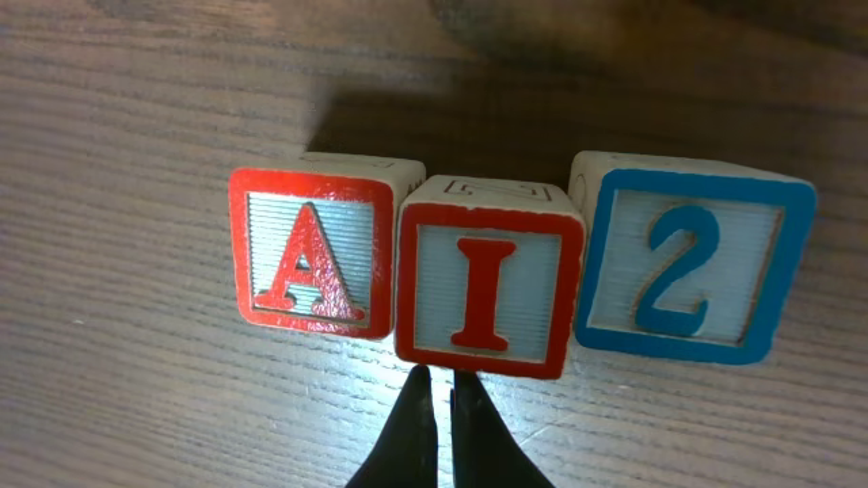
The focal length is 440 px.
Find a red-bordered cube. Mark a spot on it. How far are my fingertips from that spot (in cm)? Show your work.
Where the fingertips would meet: at (428, 403), depth ≈ 9.5 cm
Red-bordered cube: at (315, 209), depth ≈ 7.2 cm
Forward = object depth - fingertip depth = 7.2 - 9.5 = -2.3 cm
Right of the fingertips ≈ -1.8 cm
Down from the fingertips ≈ -4.0 cm
Straight-line distance = √(forward² + right² + down²) = √((-2.3)² + (-1.8)² + (-4.0)²) = 5.0 cm
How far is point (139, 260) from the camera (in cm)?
11.7
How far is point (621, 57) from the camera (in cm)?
8.6
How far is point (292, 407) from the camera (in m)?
0.12
